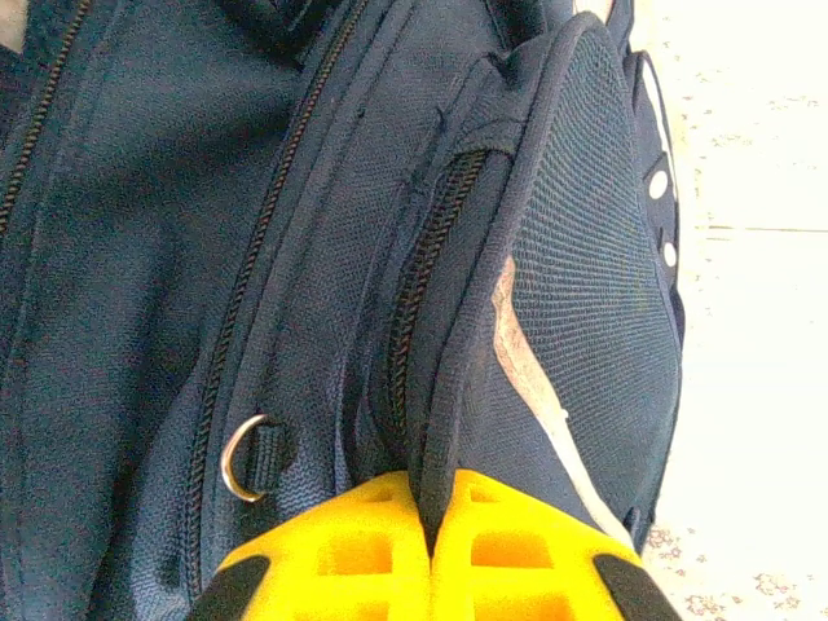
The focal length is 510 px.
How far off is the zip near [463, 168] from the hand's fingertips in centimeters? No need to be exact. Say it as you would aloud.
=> Six centimetres
